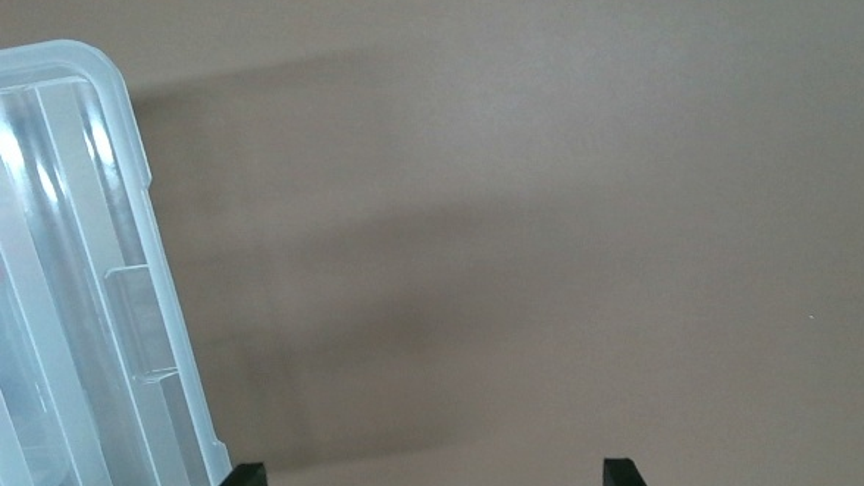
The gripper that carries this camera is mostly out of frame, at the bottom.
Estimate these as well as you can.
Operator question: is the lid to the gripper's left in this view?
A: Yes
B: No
A
